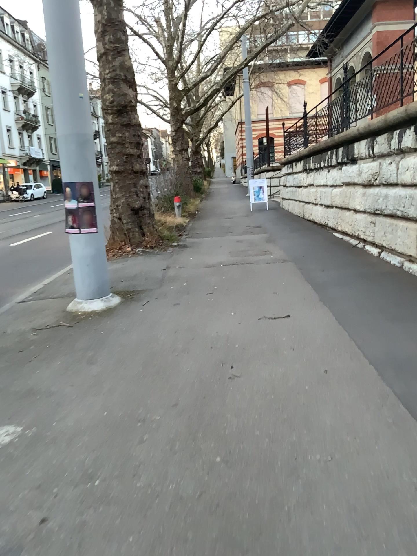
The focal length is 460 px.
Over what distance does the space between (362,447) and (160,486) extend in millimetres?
1081

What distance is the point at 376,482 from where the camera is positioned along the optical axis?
219cm

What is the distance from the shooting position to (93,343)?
440 cm

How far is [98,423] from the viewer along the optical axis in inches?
117

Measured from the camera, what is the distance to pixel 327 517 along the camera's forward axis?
79.1 inches

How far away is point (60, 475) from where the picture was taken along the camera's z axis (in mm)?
2469

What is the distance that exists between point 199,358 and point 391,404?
60.3 inches

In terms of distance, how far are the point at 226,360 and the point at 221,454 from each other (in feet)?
4.08

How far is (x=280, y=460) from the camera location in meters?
2.42

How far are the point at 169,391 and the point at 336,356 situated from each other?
53.3 inches

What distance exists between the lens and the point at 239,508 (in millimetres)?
2105

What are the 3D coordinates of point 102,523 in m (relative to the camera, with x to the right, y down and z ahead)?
(-0.48, 1.13, 2.09)

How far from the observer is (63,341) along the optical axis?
453 cm

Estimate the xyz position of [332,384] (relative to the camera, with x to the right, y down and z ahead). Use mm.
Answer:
(863, 779, 3203)

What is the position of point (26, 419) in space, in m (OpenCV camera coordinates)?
(-1.22, 0.99, 3.11)

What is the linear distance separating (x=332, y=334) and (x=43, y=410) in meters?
2.46

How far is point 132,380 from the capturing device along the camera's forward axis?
3.54 m

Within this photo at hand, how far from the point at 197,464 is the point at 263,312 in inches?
99.7
